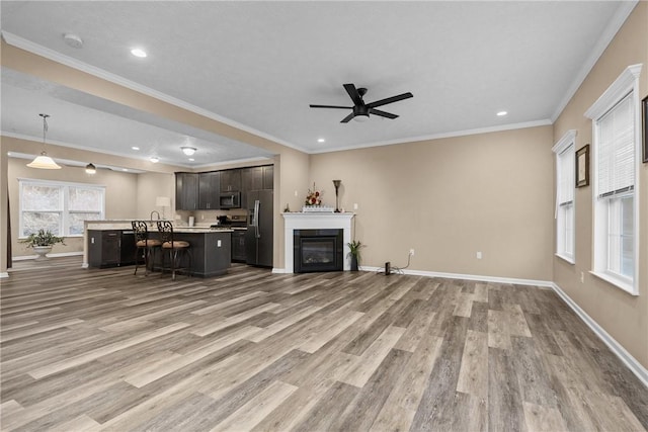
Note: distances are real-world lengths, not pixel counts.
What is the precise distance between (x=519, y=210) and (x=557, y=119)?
145 centimetres

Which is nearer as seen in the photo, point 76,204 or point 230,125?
point 230,125

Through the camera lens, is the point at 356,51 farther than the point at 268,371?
Yes

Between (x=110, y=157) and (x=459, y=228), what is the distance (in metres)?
7.87

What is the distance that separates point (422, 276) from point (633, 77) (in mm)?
3969

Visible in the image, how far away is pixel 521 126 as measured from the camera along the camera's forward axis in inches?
191

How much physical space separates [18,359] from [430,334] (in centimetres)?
337

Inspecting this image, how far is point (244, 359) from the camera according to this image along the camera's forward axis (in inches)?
89.4

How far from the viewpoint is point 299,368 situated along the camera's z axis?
7.00 feet

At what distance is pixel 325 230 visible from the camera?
614 centimetres

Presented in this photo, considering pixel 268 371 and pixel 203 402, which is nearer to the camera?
pixel 203 402

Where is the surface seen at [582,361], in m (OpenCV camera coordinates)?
(1.97, 1.11, 2.25)

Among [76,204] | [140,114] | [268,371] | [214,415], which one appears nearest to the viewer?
[214,415]

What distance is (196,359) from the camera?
2264 mm

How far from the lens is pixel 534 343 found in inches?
101

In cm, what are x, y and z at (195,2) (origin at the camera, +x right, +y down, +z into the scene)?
(-95, -159, 219)

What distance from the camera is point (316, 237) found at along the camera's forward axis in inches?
241

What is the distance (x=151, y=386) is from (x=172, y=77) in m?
3.09

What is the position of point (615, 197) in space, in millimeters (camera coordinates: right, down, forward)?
(2591, -162, 2621)

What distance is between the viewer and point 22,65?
2689 mm

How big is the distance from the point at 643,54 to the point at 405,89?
206cm

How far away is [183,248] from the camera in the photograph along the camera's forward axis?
5.63m

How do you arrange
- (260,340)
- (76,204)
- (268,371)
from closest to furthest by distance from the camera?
(268,371) → (260,340) → (76,204)
